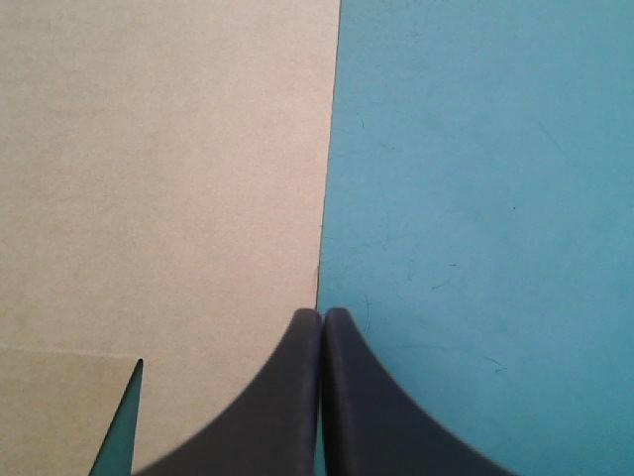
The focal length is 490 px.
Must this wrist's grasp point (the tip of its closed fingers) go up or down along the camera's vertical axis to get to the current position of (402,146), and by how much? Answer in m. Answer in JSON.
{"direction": "up", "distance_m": 0.077}

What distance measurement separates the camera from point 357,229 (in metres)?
0.30

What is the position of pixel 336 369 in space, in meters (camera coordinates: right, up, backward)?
(0.004, -0.028, -0.090)

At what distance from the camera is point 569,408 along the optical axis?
0.28 meters

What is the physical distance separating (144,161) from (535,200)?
25.0 centimetres

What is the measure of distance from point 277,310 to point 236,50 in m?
0.18

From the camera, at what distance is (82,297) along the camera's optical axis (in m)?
0.30

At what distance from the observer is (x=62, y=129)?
32.8cm

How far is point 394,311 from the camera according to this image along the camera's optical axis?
29.2cm

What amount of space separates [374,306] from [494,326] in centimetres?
7.0

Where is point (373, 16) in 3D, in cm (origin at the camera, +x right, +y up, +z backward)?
(4.0, 13.7, -34.0)

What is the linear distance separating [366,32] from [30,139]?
23.6 centimetres

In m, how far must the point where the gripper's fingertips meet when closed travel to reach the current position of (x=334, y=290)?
0.17

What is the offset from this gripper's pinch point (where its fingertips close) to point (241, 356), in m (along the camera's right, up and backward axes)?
(-0.045, -0.051, -0.167)

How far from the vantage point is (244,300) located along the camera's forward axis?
11.69 inches

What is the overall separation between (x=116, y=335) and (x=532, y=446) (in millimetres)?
246

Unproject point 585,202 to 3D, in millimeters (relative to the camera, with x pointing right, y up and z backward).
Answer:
(166, 8, -303)

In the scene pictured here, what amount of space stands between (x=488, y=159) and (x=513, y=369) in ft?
0.42

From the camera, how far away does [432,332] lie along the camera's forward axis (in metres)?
0.29

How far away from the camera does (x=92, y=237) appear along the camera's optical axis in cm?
31.0

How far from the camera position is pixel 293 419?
73 mm

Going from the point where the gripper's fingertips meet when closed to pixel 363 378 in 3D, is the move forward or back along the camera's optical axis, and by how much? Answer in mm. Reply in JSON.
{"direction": "back", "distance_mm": 36}
